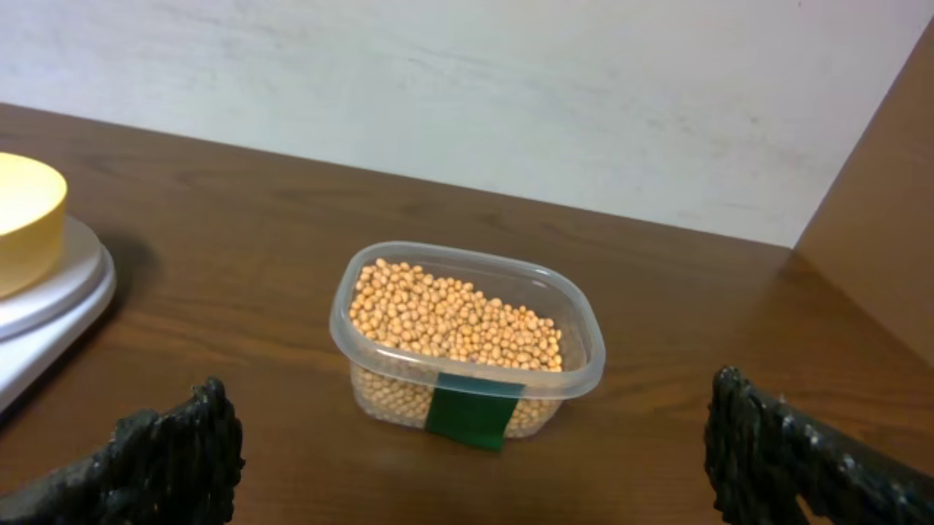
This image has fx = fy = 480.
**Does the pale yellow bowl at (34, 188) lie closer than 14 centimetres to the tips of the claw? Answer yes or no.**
no

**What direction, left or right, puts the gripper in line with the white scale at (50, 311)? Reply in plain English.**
Compared with the jaws, the white scale is off to the left.

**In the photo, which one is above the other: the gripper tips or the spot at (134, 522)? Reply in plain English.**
The gripper tips appear above the spot at (134, 522) in the photo.

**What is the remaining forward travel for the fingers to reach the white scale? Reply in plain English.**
Only counting the approach direction, the white scale is forward of the fingertip plane by 15.5 centimetres.

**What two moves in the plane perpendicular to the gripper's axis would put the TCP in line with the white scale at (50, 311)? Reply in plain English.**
Aligning the claw with the white scale at (50, 311) in gripper coordinates takes 23.4 centimetres to the left and 6.5 centimetres down.

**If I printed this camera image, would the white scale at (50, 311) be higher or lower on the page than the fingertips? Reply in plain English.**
In the camera image, the white scale at (50, 311) appears higher than the fingertips.

